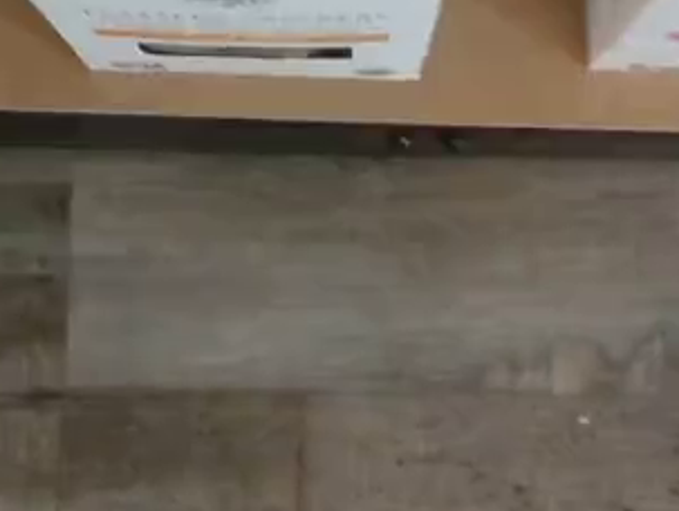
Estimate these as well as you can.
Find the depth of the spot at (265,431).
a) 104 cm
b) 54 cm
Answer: b) 54 cm
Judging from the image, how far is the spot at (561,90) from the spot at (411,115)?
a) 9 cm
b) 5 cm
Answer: b) 5 cm
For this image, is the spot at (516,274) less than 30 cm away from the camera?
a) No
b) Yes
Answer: a) No
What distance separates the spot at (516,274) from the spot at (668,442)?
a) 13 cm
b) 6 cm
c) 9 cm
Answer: c) 9 cm
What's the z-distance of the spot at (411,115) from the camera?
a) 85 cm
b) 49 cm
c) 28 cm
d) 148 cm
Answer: b) 49 cm
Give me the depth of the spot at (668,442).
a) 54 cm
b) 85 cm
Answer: a) 54 cm
